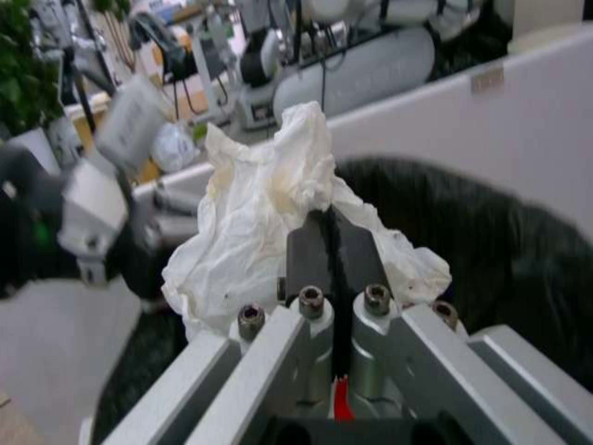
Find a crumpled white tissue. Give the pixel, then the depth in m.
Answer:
(265, 211), 0.136 m

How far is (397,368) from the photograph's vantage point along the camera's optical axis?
0.084 metres

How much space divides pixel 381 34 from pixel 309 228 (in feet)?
2.911

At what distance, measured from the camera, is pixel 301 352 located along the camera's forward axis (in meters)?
0.081

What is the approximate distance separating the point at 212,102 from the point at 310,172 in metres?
2.542

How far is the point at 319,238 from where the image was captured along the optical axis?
12.2cm

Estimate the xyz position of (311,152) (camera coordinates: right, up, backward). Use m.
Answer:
(0.007, 0.024, -0.141)

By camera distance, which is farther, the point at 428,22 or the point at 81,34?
the point at 81,34

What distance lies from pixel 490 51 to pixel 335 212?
5.888ft

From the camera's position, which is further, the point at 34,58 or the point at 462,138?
the point at 34,58

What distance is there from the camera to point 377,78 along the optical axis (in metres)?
0.884

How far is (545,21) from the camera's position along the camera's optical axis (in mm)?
1278

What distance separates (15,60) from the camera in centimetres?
239.5

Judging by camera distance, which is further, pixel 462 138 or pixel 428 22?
pixel 428 22

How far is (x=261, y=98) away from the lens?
1975 mm

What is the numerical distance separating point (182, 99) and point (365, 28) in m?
2.446

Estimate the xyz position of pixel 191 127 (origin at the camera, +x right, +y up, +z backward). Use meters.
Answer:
(-0.826, 0.554, -2.360)

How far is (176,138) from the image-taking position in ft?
6.349
